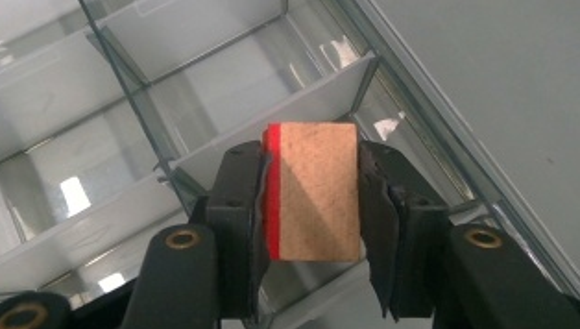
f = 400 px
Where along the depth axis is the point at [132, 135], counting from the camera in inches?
5.7 in
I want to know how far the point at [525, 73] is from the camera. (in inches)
5.8 in
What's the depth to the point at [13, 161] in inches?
5.6 in
